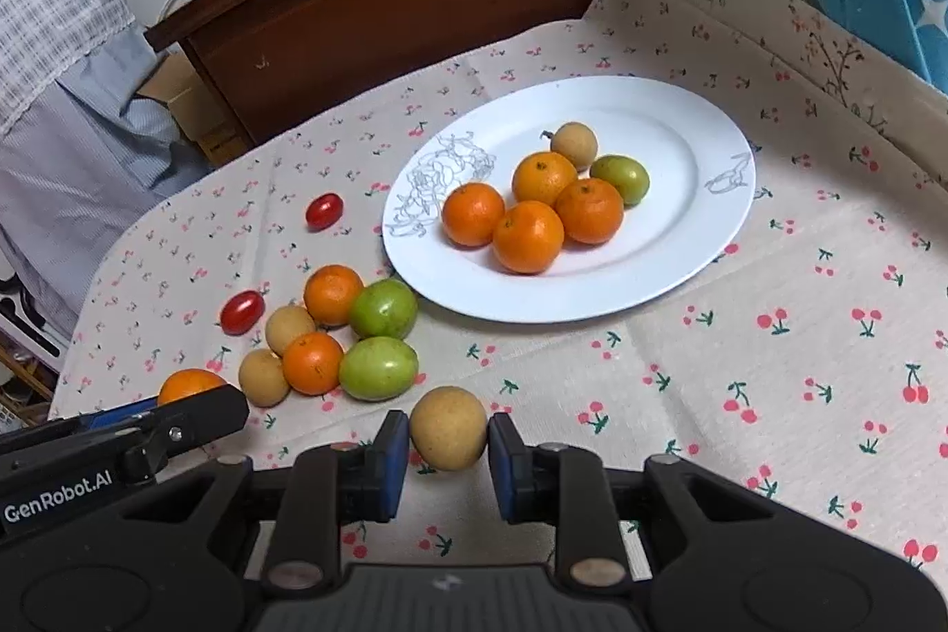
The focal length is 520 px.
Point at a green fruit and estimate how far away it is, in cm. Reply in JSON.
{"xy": [377, 367], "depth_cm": 21.5}
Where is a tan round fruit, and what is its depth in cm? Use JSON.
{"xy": [446, 419], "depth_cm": 14.2}
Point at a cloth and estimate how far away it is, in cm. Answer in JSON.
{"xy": [873, 257], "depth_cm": 17.2}
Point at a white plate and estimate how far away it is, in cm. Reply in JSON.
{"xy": [696, 157], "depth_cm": 24.4}
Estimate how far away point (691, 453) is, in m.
0.160
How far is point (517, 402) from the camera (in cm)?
20.0
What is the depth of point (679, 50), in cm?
31.7
